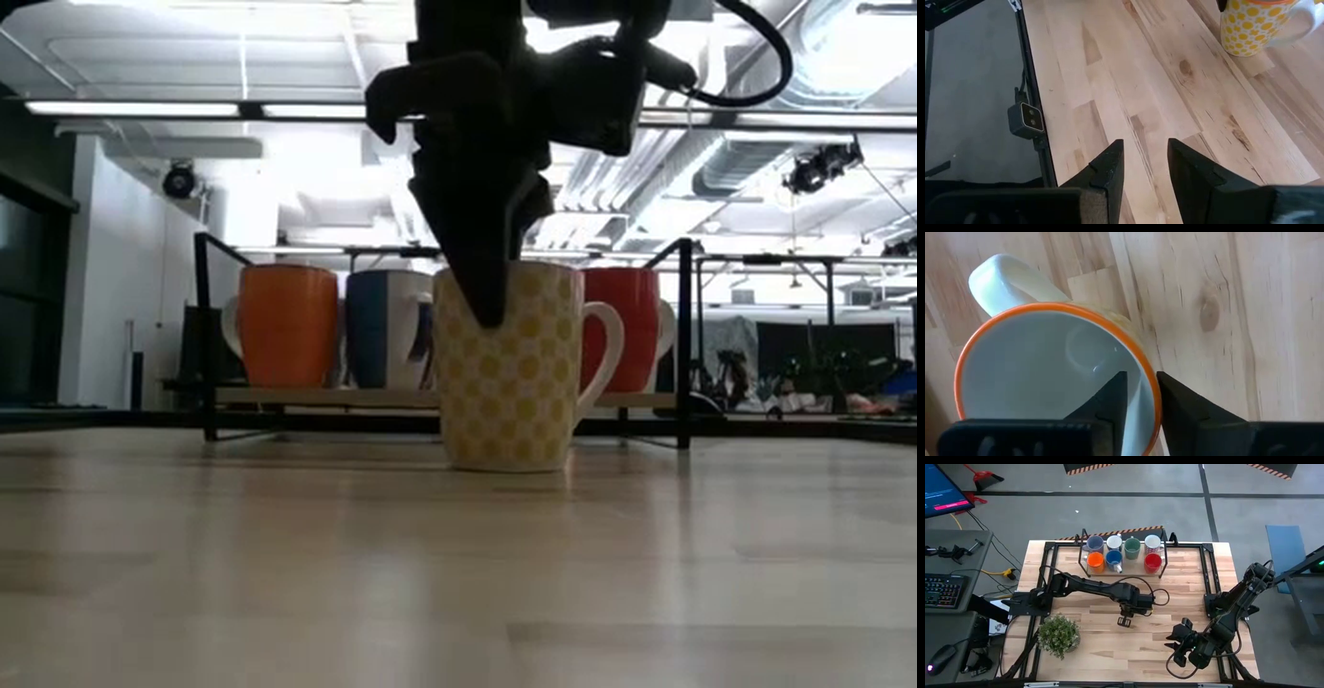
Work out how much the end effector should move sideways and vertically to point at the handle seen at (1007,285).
Left: 5.9 cm, then up: 5.1 cm.
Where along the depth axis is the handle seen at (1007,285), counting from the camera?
Approx. 8.3 cm.
